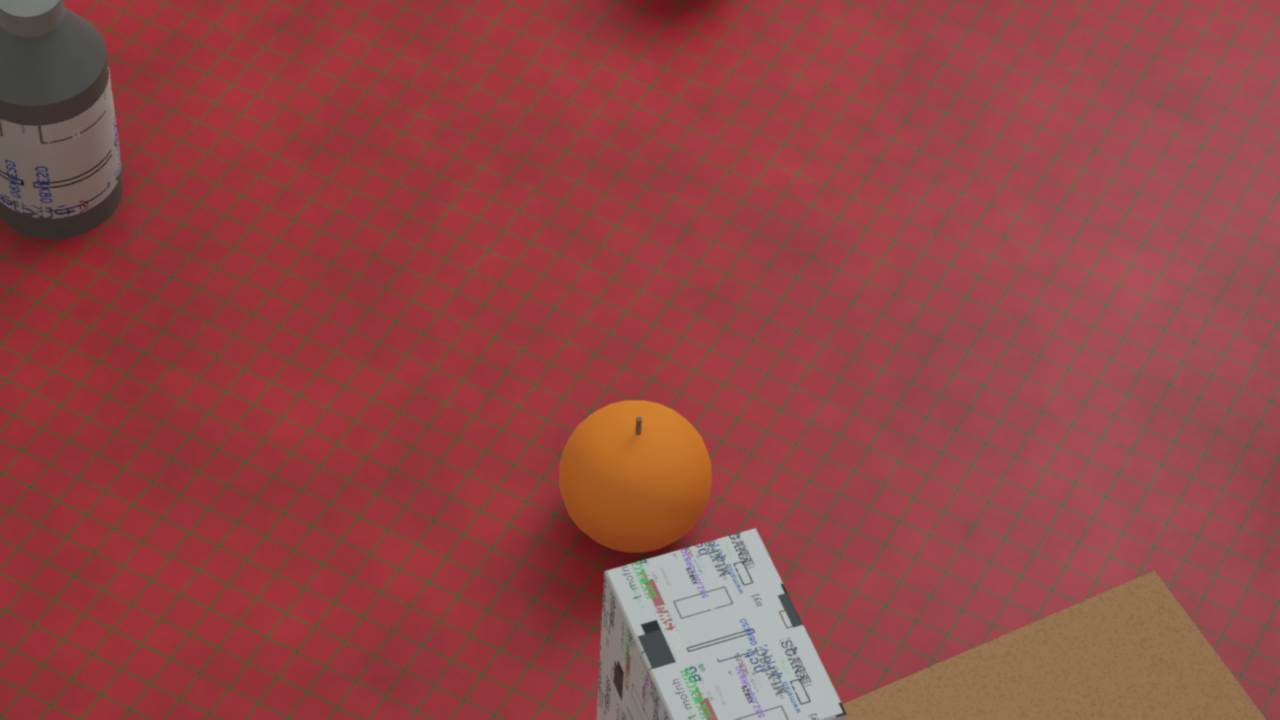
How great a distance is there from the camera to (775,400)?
4.875 feet

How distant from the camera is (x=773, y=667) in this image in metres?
1.19

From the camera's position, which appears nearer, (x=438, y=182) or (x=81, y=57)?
(x=81, y=57)

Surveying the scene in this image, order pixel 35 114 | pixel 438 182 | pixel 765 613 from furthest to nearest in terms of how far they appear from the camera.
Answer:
pixel 438 182 > pixel 35 114 > pixel 765 613

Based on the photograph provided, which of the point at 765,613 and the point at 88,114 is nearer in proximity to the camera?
the point at 765,613

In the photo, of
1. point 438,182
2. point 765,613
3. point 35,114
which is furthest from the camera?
point 438,182

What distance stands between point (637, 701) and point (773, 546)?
0.739ft

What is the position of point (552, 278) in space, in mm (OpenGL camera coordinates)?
(-42, 39, -1528)

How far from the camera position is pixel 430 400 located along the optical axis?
58.18 inches

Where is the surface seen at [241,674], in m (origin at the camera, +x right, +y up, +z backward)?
(-0.172, -0.135, -1.379)

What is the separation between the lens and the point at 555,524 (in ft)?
4.71

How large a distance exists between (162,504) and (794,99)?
392 millimetres

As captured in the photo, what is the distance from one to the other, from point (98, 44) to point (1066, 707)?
0.54 m

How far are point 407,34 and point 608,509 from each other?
1.143ft

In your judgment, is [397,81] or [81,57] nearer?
[81,57]

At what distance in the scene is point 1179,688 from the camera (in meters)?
1.35

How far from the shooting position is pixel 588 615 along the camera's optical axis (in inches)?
55.33

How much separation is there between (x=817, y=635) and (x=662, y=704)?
23.0 cm

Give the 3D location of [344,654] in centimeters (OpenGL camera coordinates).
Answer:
(-12.8, -12.8, -138.7)

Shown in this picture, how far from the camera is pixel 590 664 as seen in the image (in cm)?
138.9

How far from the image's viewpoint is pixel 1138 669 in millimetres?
1359

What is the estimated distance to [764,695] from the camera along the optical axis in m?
1.19

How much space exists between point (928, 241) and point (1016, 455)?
13.4 cm
